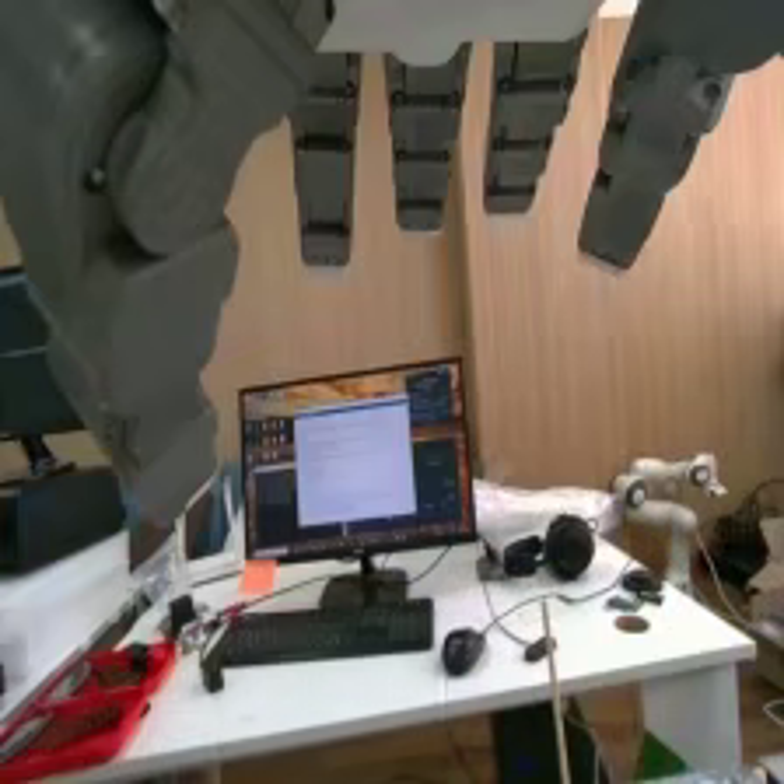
**Please, the length of the screen at (358, 463)? I need it in centimetres. A rough figure will do.**
52 cm

**Compute the depth of the white desk at (351, 701) in camera coordinates. I need it in centimetres. A rough figure will do.**
76 cm

**From the camera's point of view, is the keyboard at (323, 635) or the mouse at (460, 652) farther away?**
the keyboard

